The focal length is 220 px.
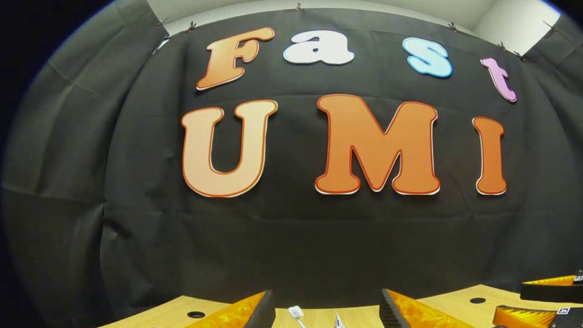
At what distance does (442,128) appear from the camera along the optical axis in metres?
0.587

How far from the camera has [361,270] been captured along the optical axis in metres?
0.516

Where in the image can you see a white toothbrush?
[302,320]

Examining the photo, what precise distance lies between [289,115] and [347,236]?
417 mm

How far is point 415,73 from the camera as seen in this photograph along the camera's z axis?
2.101ft

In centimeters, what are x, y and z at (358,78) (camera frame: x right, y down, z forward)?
(20.2, -32.5, 64.7)

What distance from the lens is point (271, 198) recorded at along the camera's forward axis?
1.896ft

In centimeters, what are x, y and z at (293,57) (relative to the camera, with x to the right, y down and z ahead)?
(-0.8, -42.3, 68.8)

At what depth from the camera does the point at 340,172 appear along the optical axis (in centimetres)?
57.3

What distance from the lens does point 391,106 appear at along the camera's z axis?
0.617 metres

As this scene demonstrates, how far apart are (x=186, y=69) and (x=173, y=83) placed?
0.083 metres

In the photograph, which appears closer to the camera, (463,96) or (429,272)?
(429,272)

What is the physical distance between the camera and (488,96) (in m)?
0.602

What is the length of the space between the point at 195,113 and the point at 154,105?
191 mm

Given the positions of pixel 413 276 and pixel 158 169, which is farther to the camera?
pixel 158 169

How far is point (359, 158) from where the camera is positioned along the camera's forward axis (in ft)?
1.896

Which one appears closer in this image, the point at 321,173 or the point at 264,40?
the point at 321,173

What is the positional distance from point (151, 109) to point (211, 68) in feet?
0.873
